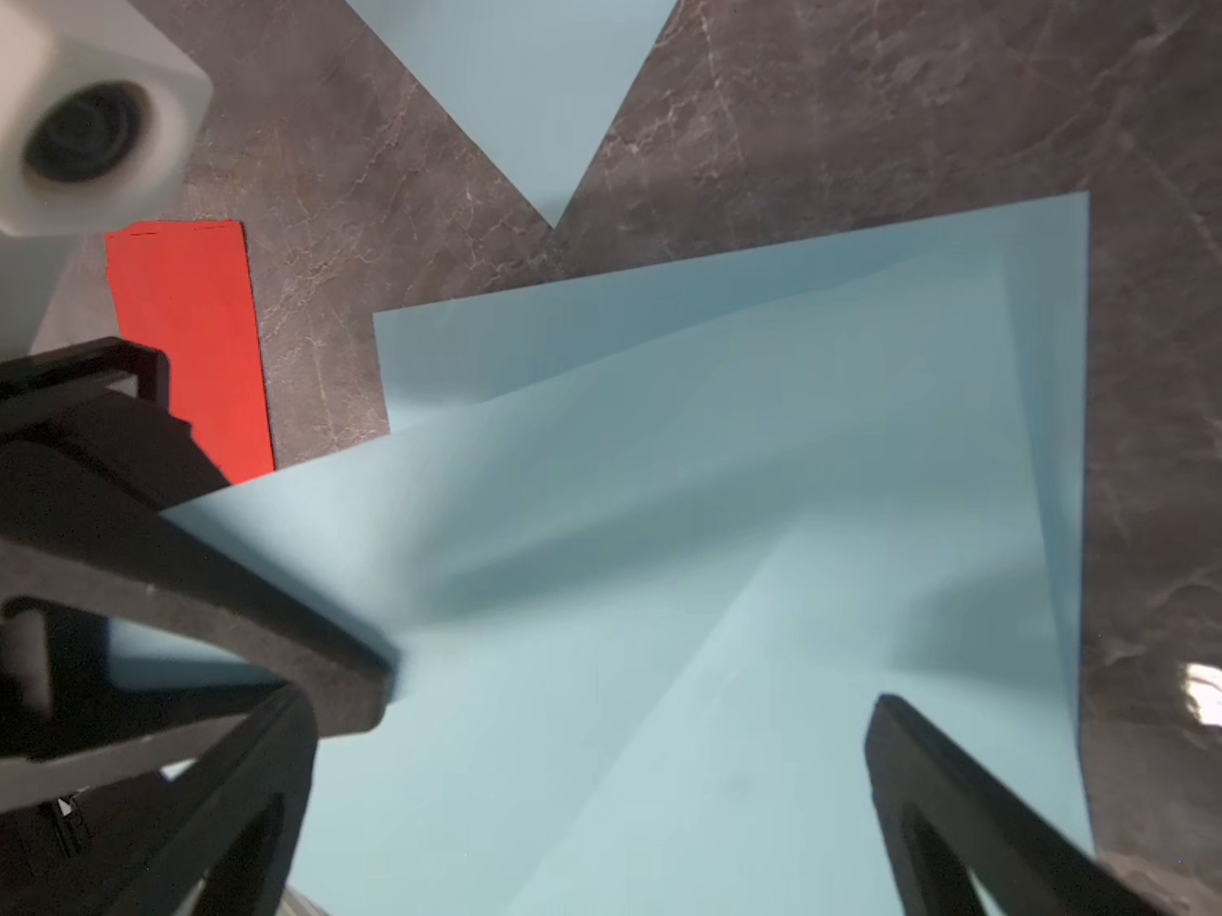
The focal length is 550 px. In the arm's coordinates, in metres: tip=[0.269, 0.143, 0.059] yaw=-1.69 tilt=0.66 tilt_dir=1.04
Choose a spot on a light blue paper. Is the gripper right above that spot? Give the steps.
Light blue paper: pixel (521, 28)
Going straight down, the gripper lands at: (711, 591)
Offset right in the image ≈ -0.059 m
Offset up in the image ≈ 0.129 m
Image right, in the arm's axes = (cos(yaw), sin(yaw)) = (cos(-1.69), sin(-1.69)) = (-0.119, -0.993)
Image up, in the arm's axes = (-sin(yaw), cos(yaw)) = (0.993, -0.119)
Move = offset right × image right + offset up × image up = -0.059 × (-0.119, -0.993) + 0.129 × (0.993, -0.119) = (0.135, 0.043) m
Target = tip + move = (0.269, 0.143) + (0.135, 0.043) = (0.404, 0.186) m
Length of the move = √(0.135² + 0.043²) = 0.142 m
Lined up (within 0.02 m)? 0.142 ≥ 0.02, so no
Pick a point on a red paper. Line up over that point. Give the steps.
Red paper: pixel (178, 279)
Going straight down, the gripper lands at: (711, 591)
Offset right in the image ≈ -0.309 m
Offset up in the image ≈ 0.071 m
Image right, in the arm's axes = (cos(yaw), sin(yaw)) = (cos(-1.69), sin(-1.69)) = (-0.119, -0.993)
Image up, in the arm's axes = (-sin(yaw), cos(yaw)) = (0.993, -0.119)
Move = offset right × image right + offset up × image up = -0.309 × (-0.119, -0.993) + 0.071 × (0.993, -0.119) = (0.107, 0.298) m
Target = tip + move = (0.269, 0.143) + (0.107, 0.298) = (0.376, 0.441) m
Length of the move = √(0.107² + 0.298²) = 0.317 m
Lined up before moving (within 0.02 m)? 0.317 ≥ 0.02, so no
